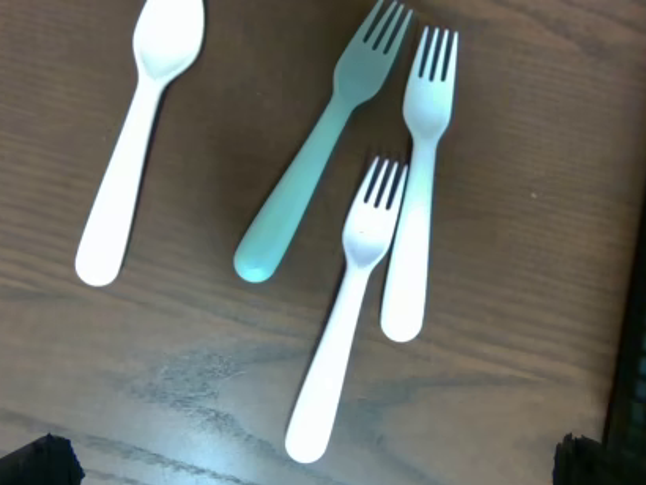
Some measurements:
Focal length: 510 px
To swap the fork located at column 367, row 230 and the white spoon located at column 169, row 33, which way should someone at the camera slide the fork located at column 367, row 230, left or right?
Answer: left
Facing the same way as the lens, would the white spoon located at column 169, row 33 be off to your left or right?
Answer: left
